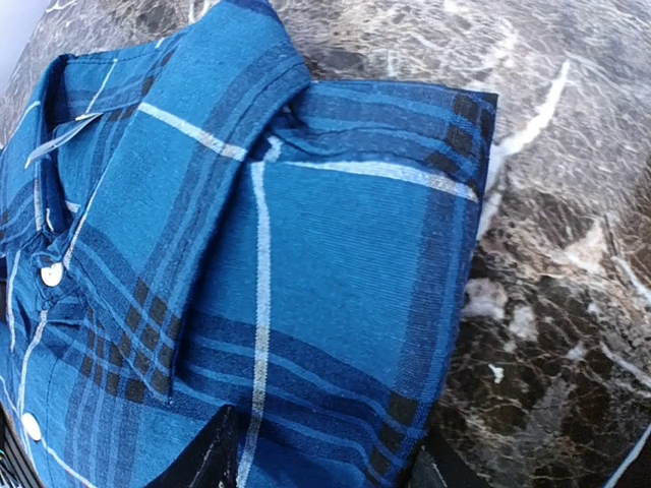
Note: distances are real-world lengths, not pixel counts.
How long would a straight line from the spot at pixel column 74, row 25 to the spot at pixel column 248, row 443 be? Looks like 32.6 cm.
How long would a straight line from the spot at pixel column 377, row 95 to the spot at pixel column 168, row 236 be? Looks like 6.7 cm.
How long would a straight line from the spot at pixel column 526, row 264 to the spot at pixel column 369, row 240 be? Looks like 5.0 cm.
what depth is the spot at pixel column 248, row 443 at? 8.5 cm, roughly.
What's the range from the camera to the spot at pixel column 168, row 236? That's 9.0 cm.
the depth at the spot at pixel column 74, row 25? About 20.4 cm from the camera.
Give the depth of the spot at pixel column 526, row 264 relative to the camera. Roughly 8.6 cm.
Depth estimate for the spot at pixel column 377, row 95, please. I'd estimate 8.1 cm.
